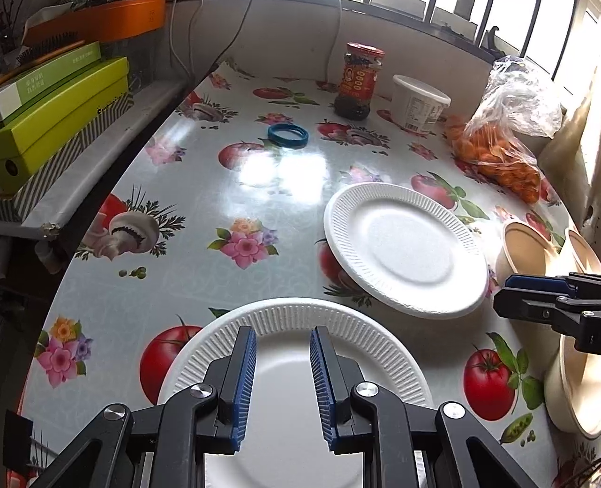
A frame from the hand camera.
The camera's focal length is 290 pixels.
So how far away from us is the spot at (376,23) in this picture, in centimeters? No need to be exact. 47cm.
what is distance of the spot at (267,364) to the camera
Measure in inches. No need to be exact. I'd estimate 7in.
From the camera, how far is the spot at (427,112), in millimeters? That's 450mm.
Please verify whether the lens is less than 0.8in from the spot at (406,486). no
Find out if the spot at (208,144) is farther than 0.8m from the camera no
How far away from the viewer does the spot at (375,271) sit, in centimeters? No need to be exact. It's 23cm away.
